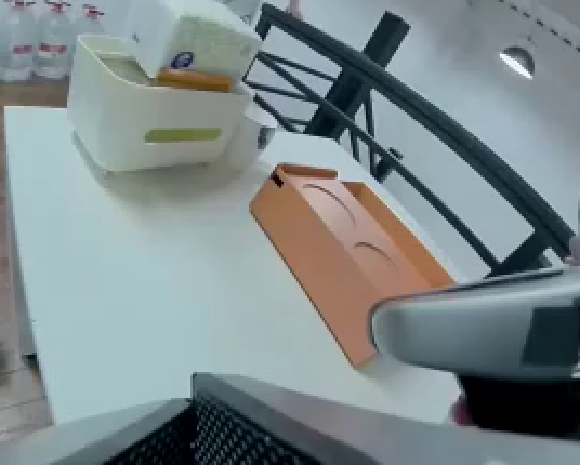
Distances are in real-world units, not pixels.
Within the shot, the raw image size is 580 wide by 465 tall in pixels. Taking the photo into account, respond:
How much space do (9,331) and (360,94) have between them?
97.70 inches

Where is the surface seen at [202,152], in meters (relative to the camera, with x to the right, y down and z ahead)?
(-0.115, -0.110, 0.426)

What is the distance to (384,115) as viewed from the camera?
3.927 m

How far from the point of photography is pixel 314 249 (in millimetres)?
408

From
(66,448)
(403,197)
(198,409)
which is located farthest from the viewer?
(403,197)

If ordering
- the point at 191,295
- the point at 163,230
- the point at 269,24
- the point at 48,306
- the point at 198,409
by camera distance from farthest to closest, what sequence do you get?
1. the point at 269,24
2. the point at 163,230
3. the point at 191,295
4. the point at 48,306
5. the point at 198,409

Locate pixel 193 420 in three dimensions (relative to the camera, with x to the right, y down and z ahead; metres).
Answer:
(-0.028, 0.063, 0.097)

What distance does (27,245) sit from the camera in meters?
0.234

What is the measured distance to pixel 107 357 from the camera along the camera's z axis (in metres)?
0.220

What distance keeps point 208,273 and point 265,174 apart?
27.7 centimetres

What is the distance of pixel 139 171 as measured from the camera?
39.1cm

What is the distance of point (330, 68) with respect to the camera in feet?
10.784

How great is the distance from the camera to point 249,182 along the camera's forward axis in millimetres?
527

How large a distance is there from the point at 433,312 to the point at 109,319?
0.795 ft

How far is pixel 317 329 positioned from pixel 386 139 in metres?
3.981

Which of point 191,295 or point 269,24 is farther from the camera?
point 269,24

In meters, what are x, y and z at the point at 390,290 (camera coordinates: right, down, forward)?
(0.113, 0.064, 0.378)

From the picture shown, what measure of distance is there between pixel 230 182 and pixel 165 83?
0.663ft

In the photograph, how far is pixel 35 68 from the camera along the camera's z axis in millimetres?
1644

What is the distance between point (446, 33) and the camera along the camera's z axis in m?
3.935

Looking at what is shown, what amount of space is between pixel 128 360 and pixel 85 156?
27.5 cm

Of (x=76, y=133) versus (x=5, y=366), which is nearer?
(x=76, y=133)

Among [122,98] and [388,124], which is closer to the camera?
[122,98]
